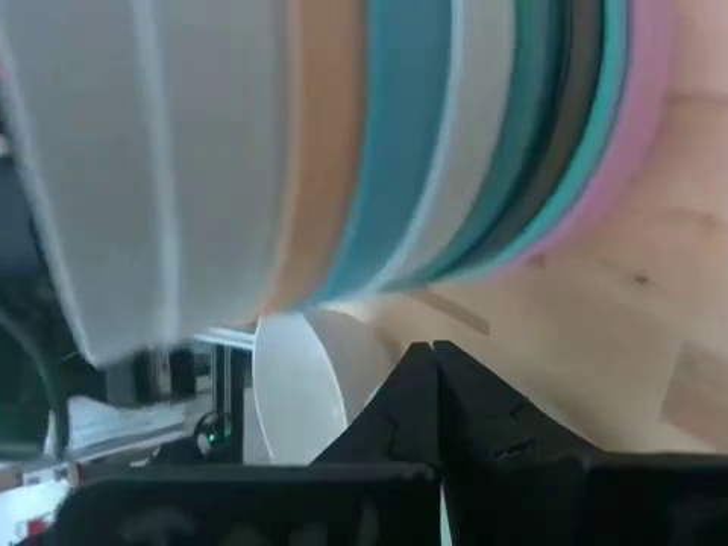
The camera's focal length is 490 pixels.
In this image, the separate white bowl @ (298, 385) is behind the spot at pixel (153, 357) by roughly 14.8 cm.
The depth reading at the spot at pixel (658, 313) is 20.8 cm.
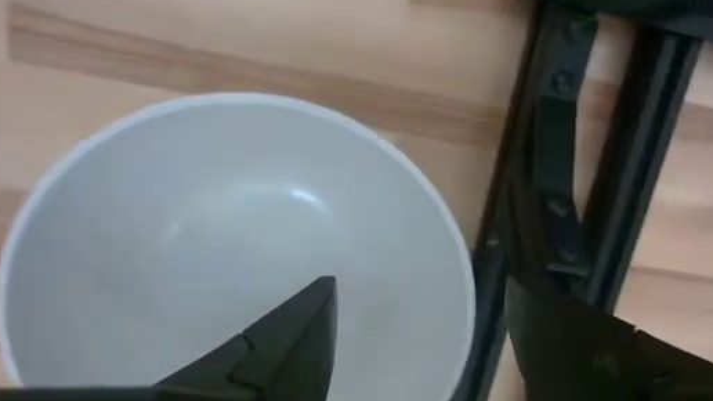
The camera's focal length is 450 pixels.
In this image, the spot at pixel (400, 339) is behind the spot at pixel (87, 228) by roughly 3.0 cm.
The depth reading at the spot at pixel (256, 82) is 20.0 cm.
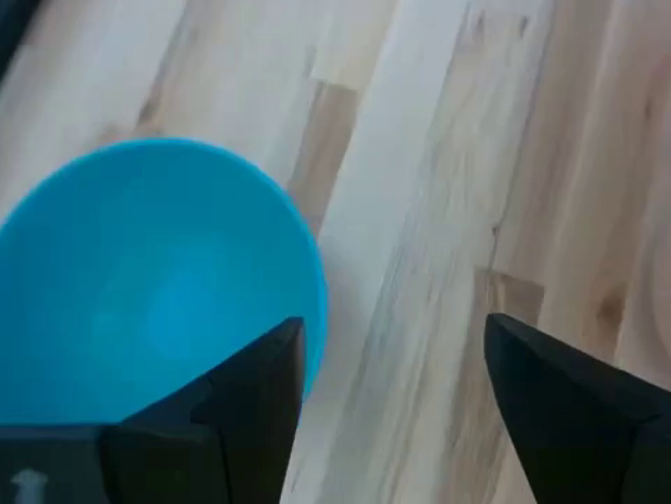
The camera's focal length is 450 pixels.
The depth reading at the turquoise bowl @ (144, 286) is 25.0 cm.
